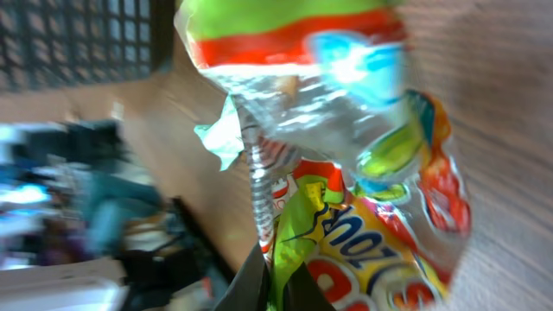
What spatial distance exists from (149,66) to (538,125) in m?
0.51

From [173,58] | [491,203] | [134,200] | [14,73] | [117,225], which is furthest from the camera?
[134,200]

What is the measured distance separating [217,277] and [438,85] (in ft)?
1.40

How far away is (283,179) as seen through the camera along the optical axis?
91mm

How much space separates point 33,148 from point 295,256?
423.6 cm

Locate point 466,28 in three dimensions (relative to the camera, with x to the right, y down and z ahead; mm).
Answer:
(126, -83, 182)

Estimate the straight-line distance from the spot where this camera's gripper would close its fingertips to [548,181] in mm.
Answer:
178

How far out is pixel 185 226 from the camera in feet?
1.74

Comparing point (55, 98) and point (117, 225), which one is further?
point (117, 225)

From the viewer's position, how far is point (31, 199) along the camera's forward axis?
269.9 cm

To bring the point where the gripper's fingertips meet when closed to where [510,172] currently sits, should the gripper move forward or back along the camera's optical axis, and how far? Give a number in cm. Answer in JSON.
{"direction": "forward", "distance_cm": 8.2}

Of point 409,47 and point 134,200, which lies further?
point 134,200

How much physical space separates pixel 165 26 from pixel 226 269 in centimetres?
42.6

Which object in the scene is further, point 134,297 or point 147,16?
point 147,16

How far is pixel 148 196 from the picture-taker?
208.9 centimetres

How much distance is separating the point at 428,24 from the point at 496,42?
0.04 m

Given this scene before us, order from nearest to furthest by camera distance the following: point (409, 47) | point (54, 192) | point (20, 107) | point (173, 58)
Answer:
1. point (409, 47)
2. point (173, 58)
3. point (20, 107)
4. point (54, 192)

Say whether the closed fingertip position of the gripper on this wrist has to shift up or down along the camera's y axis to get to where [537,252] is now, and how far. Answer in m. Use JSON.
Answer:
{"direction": "down", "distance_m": 0.027}

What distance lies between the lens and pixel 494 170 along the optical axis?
0.18m

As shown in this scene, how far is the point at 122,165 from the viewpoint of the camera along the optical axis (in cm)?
362.1

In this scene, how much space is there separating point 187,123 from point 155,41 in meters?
0.15

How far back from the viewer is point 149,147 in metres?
0.70

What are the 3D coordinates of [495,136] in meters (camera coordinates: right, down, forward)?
(0.143, -0.011, 0.179)

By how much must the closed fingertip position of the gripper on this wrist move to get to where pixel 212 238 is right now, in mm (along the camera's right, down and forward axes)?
(-111, 120, 416)

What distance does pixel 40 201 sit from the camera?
271.6cm

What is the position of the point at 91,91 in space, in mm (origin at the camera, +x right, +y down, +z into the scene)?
(-511, -176, 777)

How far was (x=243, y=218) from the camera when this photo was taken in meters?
0.42
